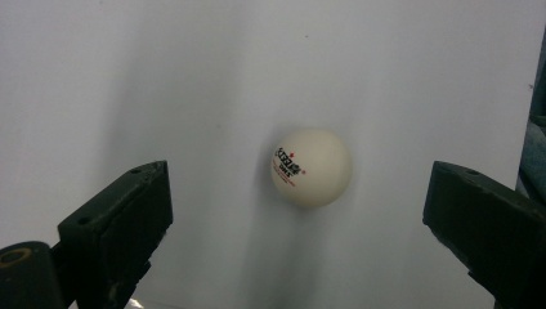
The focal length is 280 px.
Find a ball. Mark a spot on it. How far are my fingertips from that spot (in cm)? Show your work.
Where the fingertips would meet: at (298, 170), depth ≈ 11.2 cm
Ball: at (312, 169), depth ≈ 12.1 cm
Ahead = object depth − fingertip depth = 12.1 − 11.2 = 0.9 cm
Right of the fingertips ≈ 0.7 cm
Down from the fingertips ≈ 0.0 cm
Straight-line distance = √(ahead² + right² + down²) = √(0.9² + 0.7² + 0.0²) = 1.1 cm
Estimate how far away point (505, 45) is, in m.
0.156
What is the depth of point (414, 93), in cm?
15.8
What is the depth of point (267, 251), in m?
0.160
